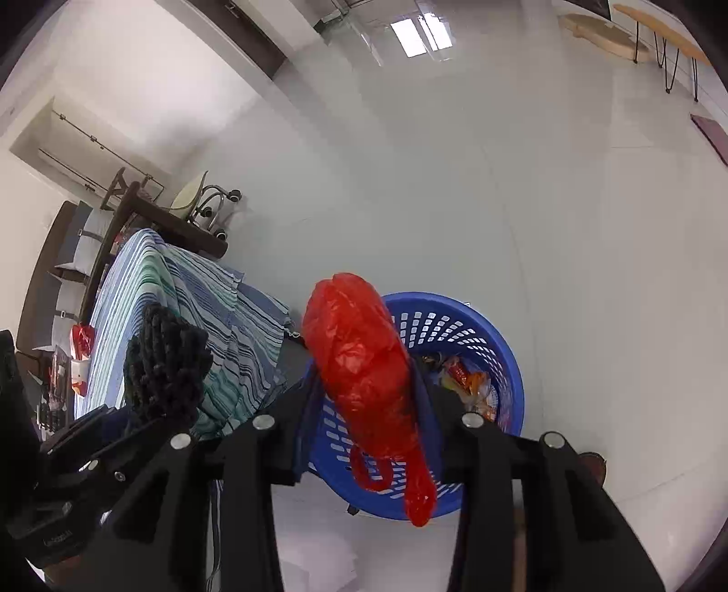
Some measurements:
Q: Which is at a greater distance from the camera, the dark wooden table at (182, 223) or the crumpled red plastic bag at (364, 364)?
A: The dark wooden table.
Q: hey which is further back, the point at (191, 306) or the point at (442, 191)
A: The point at (442, 191).
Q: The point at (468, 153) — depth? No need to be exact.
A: 67 cm.
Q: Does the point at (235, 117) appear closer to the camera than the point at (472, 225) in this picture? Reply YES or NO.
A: NO.
